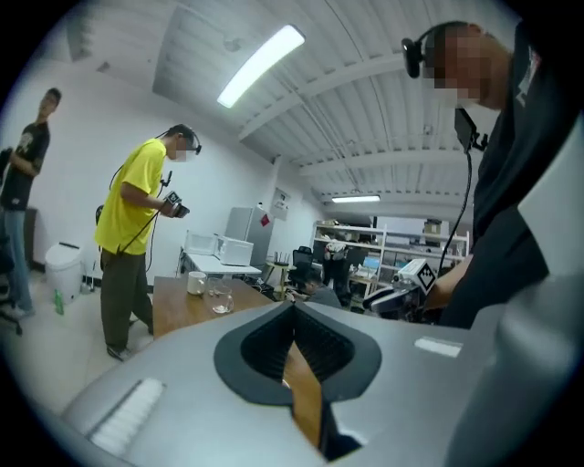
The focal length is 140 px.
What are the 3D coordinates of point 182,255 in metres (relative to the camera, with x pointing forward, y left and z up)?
(1.573, 1.483, -0.334)

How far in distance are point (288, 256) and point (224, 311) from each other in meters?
2.674

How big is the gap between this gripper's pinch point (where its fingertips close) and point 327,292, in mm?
1357

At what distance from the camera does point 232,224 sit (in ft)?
6.622

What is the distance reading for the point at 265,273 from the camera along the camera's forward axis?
7.720ft

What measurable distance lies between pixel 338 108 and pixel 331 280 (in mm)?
2522

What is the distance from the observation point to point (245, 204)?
94.64 inches

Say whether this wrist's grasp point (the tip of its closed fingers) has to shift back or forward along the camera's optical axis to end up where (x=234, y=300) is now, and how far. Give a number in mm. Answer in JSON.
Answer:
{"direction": "forward", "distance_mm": 543}

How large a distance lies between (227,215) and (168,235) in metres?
0.952

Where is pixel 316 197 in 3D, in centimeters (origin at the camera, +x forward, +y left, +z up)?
(399.5, -72.0, 101.2)

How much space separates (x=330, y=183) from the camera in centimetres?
352.4

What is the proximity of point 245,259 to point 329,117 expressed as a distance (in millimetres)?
2175

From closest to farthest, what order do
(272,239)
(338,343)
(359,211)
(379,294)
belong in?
(338,343) < (379,294) < (272,239) < (359,211)

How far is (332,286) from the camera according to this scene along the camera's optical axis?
81.45 inches

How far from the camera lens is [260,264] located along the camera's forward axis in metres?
2.089

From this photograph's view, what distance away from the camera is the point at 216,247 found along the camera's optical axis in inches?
59.54

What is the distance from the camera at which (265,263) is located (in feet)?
7.154

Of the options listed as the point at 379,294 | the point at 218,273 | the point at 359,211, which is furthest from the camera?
the point at 359,211

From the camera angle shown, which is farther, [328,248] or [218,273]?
[328,248]

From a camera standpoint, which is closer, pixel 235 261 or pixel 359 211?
pixel 235 261

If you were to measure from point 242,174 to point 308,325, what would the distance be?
8.623 feet

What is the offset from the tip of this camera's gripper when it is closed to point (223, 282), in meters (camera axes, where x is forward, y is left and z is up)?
(0.756, 0.486, -0.302)

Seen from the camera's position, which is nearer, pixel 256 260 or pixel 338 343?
pixel 338 343

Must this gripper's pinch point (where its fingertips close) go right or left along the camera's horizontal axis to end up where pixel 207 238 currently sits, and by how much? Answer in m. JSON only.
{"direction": "left", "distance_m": 0.967}

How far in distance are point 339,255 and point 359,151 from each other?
185.0 centimetres

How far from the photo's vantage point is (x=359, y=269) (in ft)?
8.591

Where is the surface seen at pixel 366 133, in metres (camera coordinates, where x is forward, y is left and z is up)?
(1.671, -1.123, 1.481)
